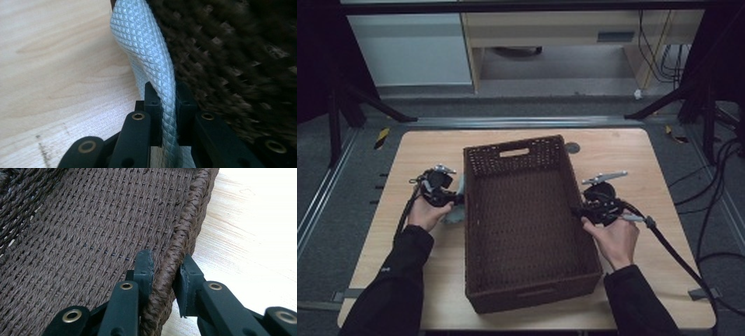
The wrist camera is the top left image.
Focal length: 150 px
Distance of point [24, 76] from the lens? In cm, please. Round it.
The distance between the lens and point [24, 76] is 13cm.
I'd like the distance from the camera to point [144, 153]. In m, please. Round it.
From the viewpoint of this photo, point [144, 153] is 0.05m away.
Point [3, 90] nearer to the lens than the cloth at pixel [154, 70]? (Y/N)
N
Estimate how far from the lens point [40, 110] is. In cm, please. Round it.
The depth of point [40, 110] is 12cm.
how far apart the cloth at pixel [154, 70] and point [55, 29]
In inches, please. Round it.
The segment joining the cloth at pixel [154, 70] and point [55, 29] has a length of 5in.
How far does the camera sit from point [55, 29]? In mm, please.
From the viewpoint of this photo, point [55, 29] is 151mm away.
